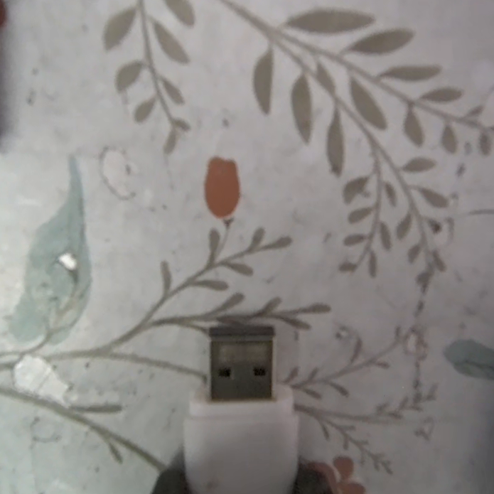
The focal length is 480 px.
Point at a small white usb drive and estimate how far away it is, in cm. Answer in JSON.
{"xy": [239, 423], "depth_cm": 8.7}
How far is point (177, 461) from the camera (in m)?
0.096
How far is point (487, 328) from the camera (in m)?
0.091
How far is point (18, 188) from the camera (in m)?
0.080
